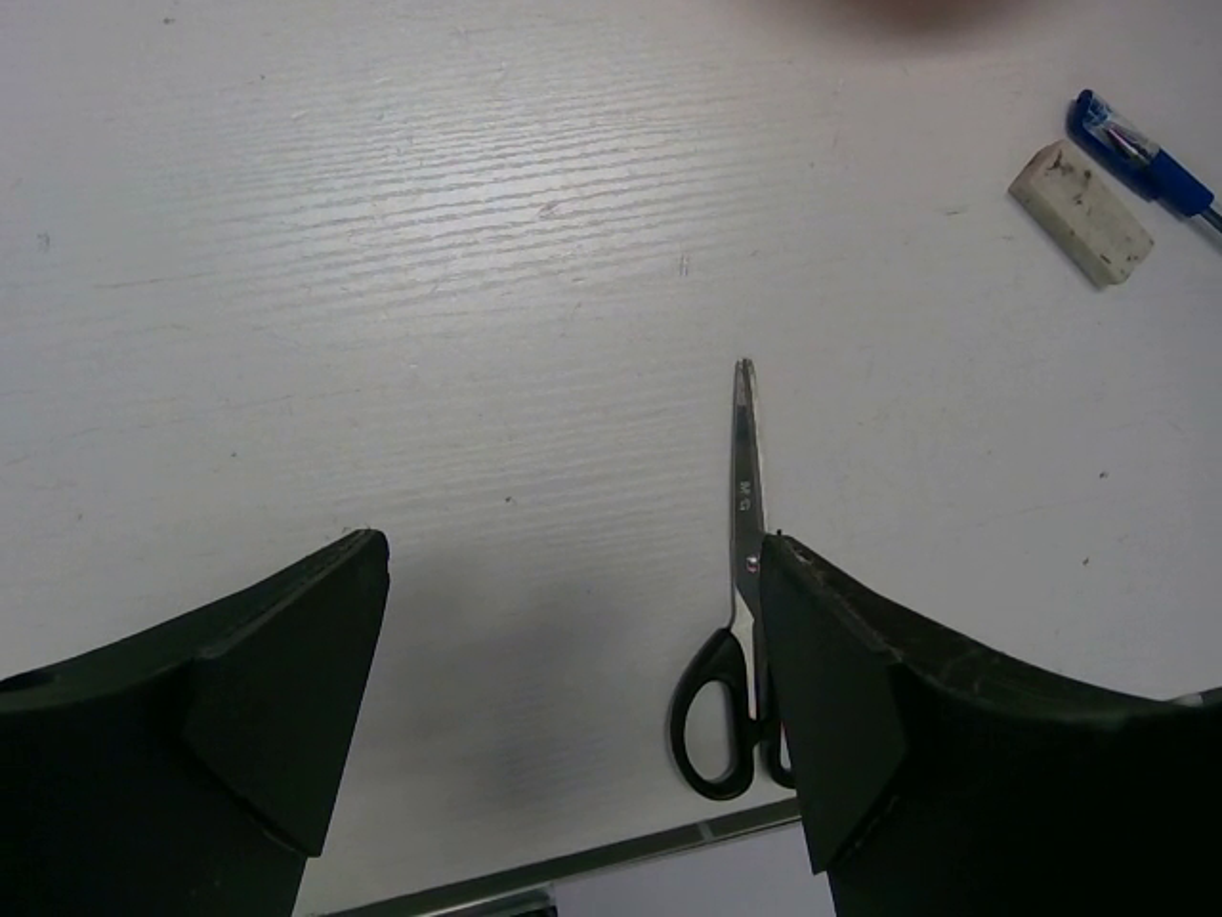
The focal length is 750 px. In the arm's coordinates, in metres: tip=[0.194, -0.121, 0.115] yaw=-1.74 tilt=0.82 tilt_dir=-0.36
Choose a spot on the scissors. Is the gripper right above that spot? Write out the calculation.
Scissors: at (732, 660)
Spot straight below the gripper: (519, 489)
Offset right in the image ≈ 0.076 m
Offset up in the image ≈ -0.063 m
Image right, in the arm's axes = (cos(yaw), sin(yaw)) = (cos(-1.74), sin(-1.74)) = (-0.168, -0.986)
Image up, in the arm's axes = (-sin(yaw), cos(yaw)) = (0.986, -0.168)
Move = offset right × image right + offset up × image up = 0.076 × (-0.168, -0.986) + (-0.063) × (0.986, -0.168) = (-0.075, -0.064) m
New position = tip + move = (0.194, -0.121) + (-0.075, -0.064) = (0.119, -0.185) m
Length of the move = √((-0.075)² + (-0.064)²) = 0.099 m
Lined up (within 0.02 m)? 0.099 ≥ 0.02, so no
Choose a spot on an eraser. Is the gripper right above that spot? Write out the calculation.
Eraser: at (1062, 190)
Spot straight below the gripper: (519, 489)
Offset right in the image ≈ 0.191 m
Offset up in the image ≈ 0.105 m
Image right, in the arm's axes = (cos(yaw), sin(yaw)) = (cos(-1.74), sin(-1.74)) = (-0.168, -0.986)
Image up, in the arm's axes = (-sin(yaw), cos(yaw)) = (0.986, -0.168)
Move = offset right × image right + offset up × image up = 0.191 × (-0.168, -0.986) + 0.105 × (0.986, -0.168) = (0.071, -0.206) m
New position = tip + move = (0.194, -0.121) + (0.071, -0.206) = (0.265, -0.327) m
Length of the move = √(0.071² + (-0.206)²) = 0.218 m
Lined up (within 0.02 m)? 0.218 ≥ 0.02, so no
